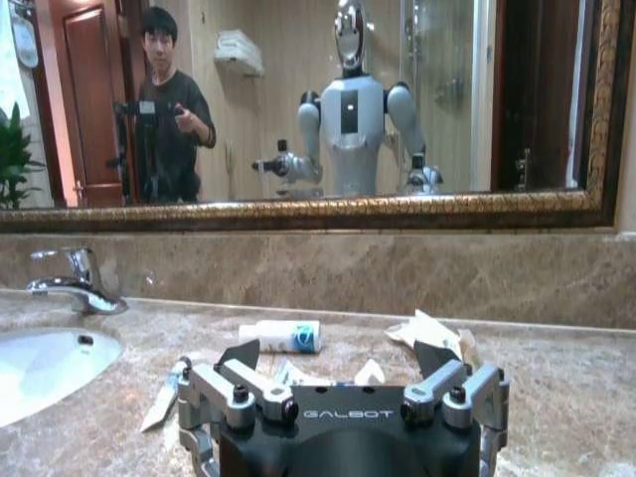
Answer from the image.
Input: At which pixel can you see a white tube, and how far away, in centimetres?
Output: 281,335, 53.5 centimetres
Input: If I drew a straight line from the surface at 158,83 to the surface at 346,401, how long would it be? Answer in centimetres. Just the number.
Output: 200.0
